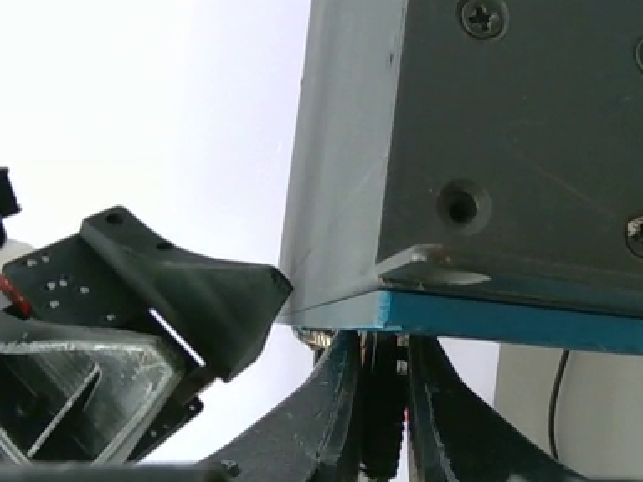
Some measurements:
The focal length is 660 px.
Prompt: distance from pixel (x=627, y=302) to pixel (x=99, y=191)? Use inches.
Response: 33.1

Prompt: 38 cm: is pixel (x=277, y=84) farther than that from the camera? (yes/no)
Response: yes

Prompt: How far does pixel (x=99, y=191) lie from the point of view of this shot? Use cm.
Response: 85.1

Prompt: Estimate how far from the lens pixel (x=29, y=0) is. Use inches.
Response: 33.0

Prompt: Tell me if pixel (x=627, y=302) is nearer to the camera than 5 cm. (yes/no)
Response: no

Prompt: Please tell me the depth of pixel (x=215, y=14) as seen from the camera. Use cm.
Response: 86.2

